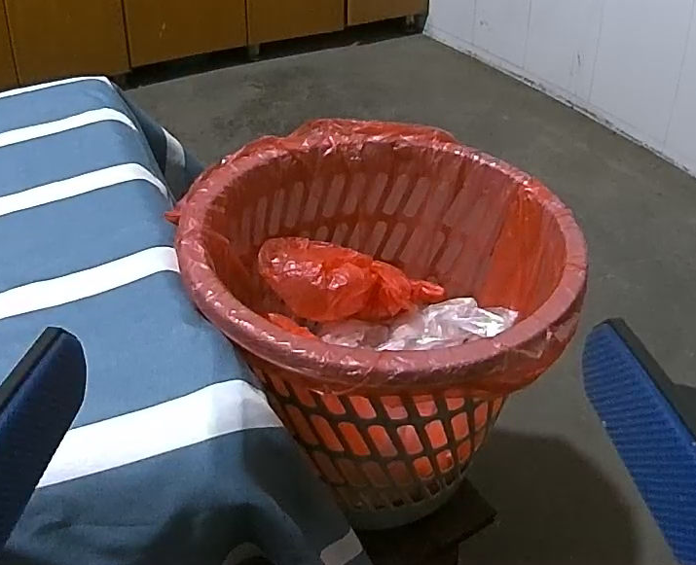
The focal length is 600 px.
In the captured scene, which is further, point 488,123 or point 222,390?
point 488,123

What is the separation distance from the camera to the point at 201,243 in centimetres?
38.6

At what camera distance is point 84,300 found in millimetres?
352

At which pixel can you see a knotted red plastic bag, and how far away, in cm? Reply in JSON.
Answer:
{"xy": [338, 275], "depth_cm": 47.2}

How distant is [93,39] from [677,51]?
172.6cm

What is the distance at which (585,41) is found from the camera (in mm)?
1578

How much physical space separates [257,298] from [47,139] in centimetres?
27.1

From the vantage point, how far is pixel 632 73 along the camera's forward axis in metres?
1.478

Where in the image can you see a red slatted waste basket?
(386, 402)

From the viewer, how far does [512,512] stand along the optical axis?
76.0 cm

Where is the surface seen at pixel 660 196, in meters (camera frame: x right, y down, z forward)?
(0.781, -0.182, 1.346)

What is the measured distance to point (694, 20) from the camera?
4.024ft

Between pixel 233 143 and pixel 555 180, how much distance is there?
2.763 feet

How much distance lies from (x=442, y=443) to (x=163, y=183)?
0.313 meters

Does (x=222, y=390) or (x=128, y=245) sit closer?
(x=222, y=390)

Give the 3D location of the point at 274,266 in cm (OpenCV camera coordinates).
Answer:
(-5.8, -1.2, 47.4)

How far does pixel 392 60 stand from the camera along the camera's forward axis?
2.018 metres

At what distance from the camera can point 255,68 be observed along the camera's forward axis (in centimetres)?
195.6

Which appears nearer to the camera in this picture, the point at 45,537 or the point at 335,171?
the point at 45,537
